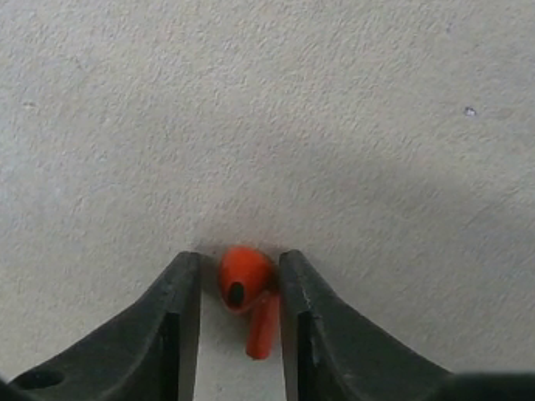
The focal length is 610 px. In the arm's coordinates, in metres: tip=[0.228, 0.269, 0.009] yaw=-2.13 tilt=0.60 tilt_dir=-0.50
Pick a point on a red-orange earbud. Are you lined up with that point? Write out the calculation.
Red-orange earbud: at (250, 276)
Going straight down, the gripper lands at: (239, 264)
Offset right in the picture ~ 0.002 m
Offset up in the picture ~ -0.002 m
Picture right, in the arm's axes = (cos(yaw), sin(yaw)) = (cos(-2.13), sin(-2.13)) = (-0.531, -0.848)
Picture up, in the arm's axes = (-sin(yaw), cos(yaw)) = (0.848, -0.531)
Move = offset right * picture right + offset up * picture up = 0.002 * (-0.531, -0.848) + (-0.002) * (0.848, -0.531) = (-0.003, -0.001) m
New position = tip + move = (0.228, 0.269) + (-0.003, -0.001) = (0.225, 0.268) m
Length of the move = sqrt((-0.003)**2 + (-0.001)**2) = 0.003 m
Lined up (within 0.02 m)? 0.003 < 0.02, so yes
